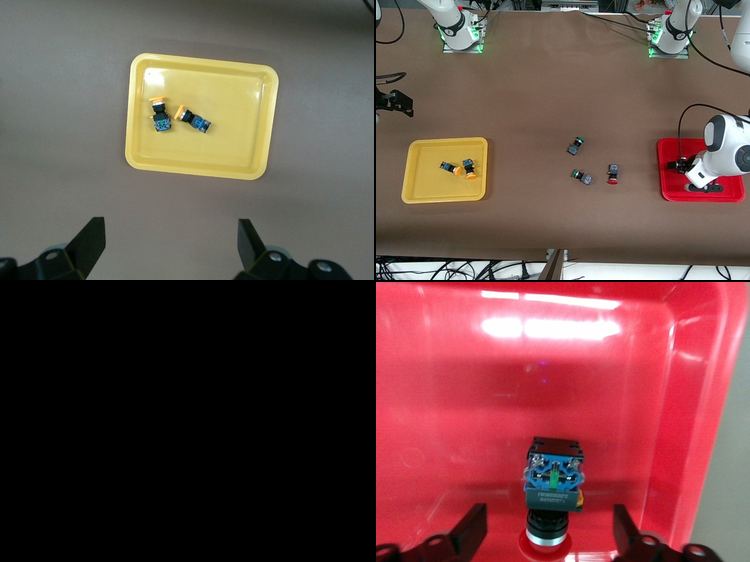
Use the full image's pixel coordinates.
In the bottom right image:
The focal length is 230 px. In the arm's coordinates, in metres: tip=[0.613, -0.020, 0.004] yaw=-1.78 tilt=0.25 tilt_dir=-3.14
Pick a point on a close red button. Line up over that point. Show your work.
Close red button: pixel (552, 483)
Where the gripper would land: (550, 509)
Offset right in the picture: about 0.003 m
Offset up in the picture: about 0.035 m
Picture right, in the arm's axes = (cos(yaw), sin(yaw)) = (cos(-1.78), sin(-1.78)) = (-0.208, -0.978)
Picture up, in the arm's axes = (-sin(yaw), cos(yaw)) = (0.978, -0.208)
Move = offset right * picture right + offset up * picture up = 0.003 * (-0.208, -0.978) + 0.035 * (0.978, -0.208) = (0.034, -0.010) m
Goal = tip + move = (0.613, -0.020) + (0.034, -0.010) = (0.647, -0.030) m
Distance to move = sqrt(0.034^2 + (-0.010)^2) = 0.035 m
Lined up before moving (within 0.02 m)? 0.035 >= 0.02, so no
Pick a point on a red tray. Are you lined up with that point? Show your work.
Red tray: pixel (446, 428)
Where the gripper would land: (550, 509)
Offset right in the picture: about -0.067 m
Offset up in the picture: about 0.061 m
Picture right, in the arm's axes = (cos(yaw), sin(yaw)) = (cos(-1.78), sin(-1.78)) = (-0.208, -0.978)
Picture up, in the arm's axes = (-sin(yaw), cos(yaw)) = (0.978, -0.208)
Move = offset right * picture right + offset up * picture up = -0.067 * (-0.208, -0.978) + 0.061 * (0.978, -0.208) = (0.074, 0.053) m
Goal = tip + move = (0.613, -0.020) + (0.074, 0.053) = (0.687, 0.033) m
Distance to move = sqrt(0.074^2 + 0.053^2) = 0.091 m
Lined up (within 0.02 m)? 0.091 >= 0.02, so no
